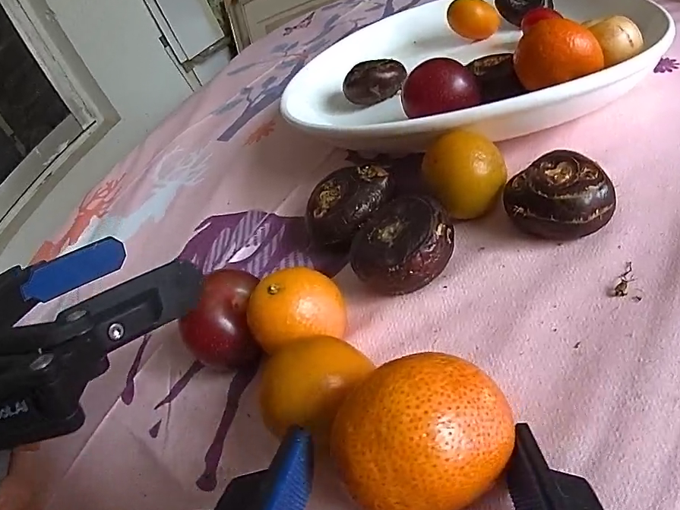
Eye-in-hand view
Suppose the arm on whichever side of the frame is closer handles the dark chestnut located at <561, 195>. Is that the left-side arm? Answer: No
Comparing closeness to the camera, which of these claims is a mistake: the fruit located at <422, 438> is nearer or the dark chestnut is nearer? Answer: The dark chestnut is nearer
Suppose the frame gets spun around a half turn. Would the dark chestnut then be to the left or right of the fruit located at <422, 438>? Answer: Left
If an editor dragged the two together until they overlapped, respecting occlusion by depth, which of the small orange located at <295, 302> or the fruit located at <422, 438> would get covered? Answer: The small orange
